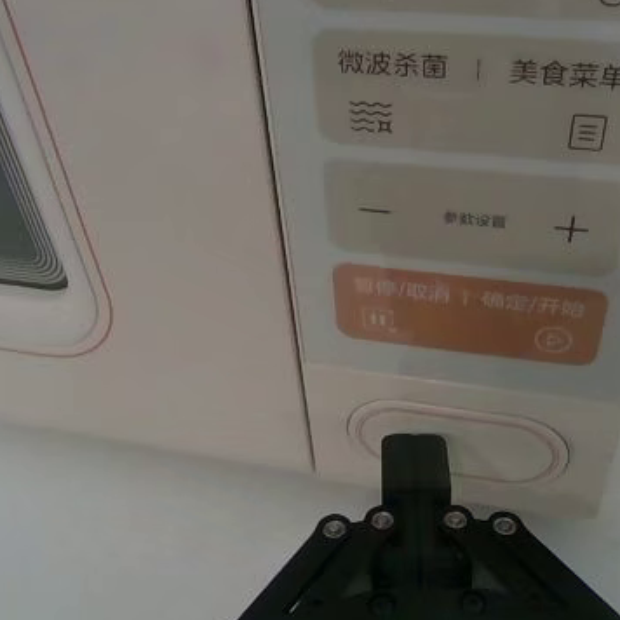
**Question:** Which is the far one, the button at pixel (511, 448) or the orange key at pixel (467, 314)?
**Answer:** When the button at pixel (511, 448) and the orange key at pixel (467, 314) are compared by camera distance, the farther is the button.

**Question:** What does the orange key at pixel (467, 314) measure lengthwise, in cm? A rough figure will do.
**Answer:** The physical length of the orange key at pixel (467, 314) comes to roughly 6 cm.

